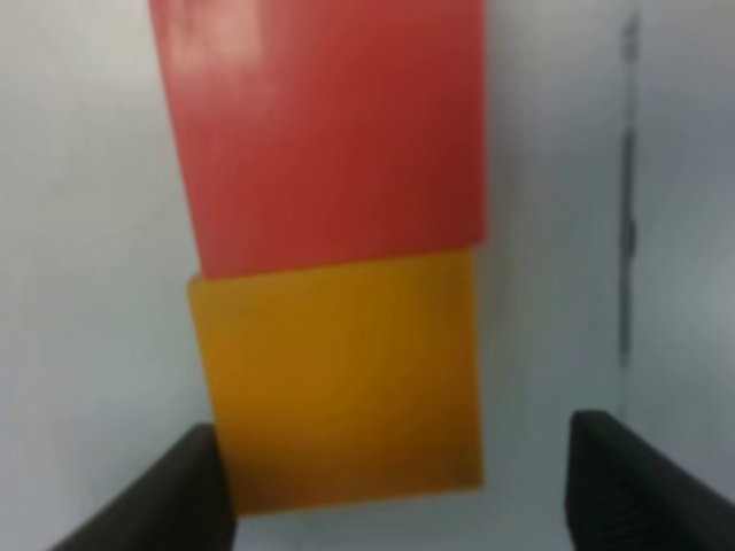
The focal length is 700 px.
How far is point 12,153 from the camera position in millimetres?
123

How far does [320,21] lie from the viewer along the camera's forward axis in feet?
0.282

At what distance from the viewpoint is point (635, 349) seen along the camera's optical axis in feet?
0.475

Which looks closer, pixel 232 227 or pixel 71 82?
pixel 232 227

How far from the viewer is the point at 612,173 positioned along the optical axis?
132mm

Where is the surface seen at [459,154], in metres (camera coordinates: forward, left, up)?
(0.091, -0.012, 0.016)

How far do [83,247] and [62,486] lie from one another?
0.052m

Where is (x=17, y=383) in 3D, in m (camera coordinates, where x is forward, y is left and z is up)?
(0.137, 0.068, -0.021)

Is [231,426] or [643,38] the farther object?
[643,38]

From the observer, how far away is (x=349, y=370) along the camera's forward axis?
97 mm

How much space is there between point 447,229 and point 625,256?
0.199 ft

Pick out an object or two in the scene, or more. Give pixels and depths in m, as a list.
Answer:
- orange cube (345,379): 0.098 m
- red cube (322,126): 0.089 m

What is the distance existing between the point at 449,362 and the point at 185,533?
42 millimetres

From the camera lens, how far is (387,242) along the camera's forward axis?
0.092 meters

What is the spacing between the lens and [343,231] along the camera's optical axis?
0.091 m

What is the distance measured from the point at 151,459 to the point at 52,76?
7.7cm

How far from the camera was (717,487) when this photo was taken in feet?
0.518

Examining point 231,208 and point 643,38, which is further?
point 643,38
